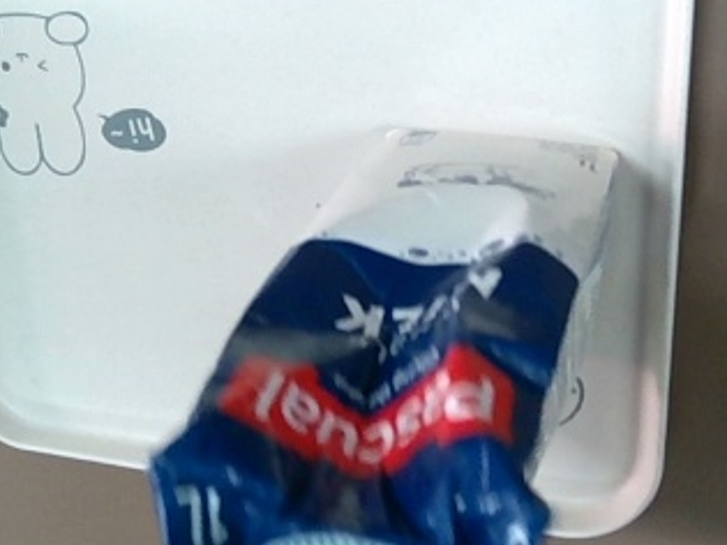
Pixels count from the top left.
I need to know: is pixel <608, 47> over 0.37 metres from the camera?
no
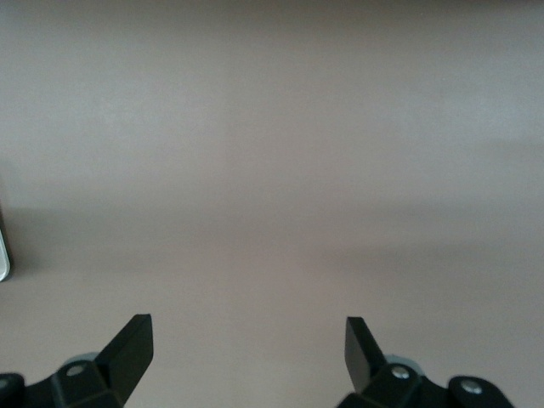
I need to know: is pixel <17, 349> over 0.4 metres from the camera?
yes
